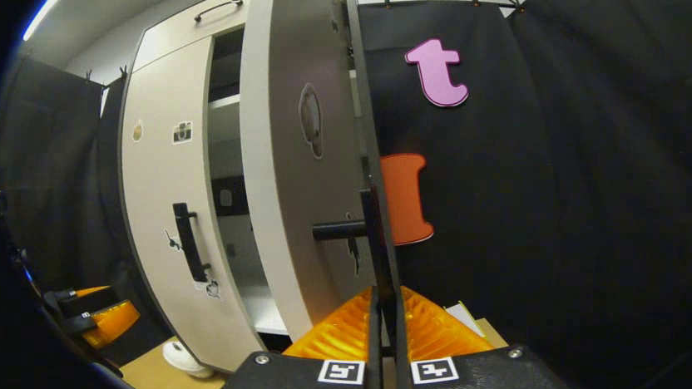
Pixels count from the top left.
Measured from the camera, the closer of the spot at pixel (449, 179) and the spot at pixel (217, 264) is the spot at pixel (217, 264).
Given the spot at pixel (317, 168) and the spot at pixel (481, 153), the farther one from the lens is the spot at pixel (481, 153).
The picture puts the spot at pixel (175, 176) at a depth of 30.8 cm.
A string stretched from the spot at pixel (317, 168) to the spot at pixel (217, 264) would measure 24.9 cm.
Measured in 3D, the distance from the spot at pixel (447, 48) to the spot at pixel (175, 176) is 69.8 cm.
